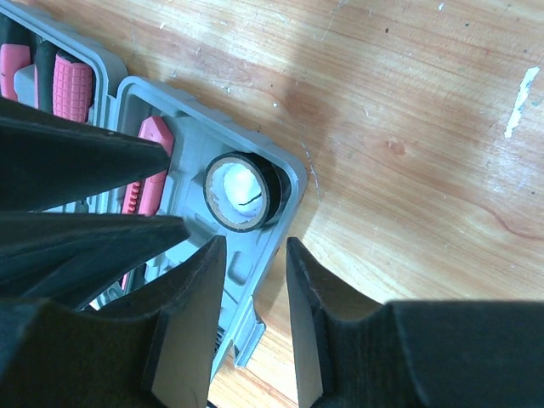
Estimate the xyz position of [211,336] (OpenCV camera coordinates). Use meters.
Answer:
(-0.020, 0.045, 0.111)

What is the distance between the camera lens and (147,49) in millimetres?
199

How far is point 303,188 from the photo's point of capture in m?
0.161

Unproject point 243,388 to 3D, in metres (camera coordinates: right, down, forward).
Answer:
(-0.020, 0.147, 0.258)

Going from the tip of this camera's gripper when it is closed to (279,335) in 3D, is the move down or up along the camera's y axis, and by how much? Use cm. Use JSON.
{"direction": "down", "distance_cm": 7.0}

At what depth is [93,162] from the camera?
0.133 metres

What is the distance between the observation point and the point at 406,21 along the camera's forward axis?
0.133 meters

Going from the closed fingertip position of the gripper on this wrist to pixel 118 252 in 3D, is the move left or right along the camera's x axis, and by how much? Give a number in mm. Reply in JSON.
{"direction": "left", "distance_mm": 48}

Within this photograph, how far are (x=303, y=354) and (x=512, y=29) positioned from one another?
0.133 m

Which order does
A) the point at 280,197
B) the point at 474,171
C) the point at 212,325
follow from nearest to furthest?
the point at 212,325, the point at 474,171, the point at 280,197

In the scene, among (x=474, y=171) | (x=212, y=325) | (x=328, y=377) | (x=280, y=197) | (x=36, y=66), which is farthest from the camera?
(x=36, y=66)

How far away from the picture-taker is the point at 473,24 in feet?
0.405

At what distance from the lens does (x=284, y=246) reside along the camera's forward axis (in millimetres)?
197

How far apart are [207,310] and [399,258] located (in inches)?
4.11

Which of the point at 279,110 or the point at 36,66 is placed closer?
the point at 279,110

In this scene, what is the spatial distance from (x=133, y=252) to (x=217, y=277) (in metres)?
0.033

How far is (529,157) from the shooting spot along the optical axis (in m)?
0.128

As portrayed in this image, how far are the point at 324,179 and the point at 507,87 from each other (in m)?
0.085

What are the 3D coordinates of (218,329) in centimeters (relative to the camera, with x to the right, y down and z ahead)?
(-3.6, 9.1, 23.6)

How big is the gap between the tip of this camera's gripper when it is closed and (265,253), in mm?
27

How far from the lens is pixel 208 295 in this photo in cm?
10.6

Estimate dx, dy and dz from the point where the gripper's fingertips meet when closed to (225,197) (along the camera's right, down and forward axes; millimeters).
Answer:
(-17, -22, 31)

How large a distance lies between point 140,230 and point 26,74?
198 millimetres

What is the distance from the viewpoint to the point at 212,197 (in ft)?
0.593

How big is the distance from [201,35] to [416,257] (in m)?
0.161

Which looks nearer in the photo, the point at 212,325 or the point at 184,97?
the point at 212,325
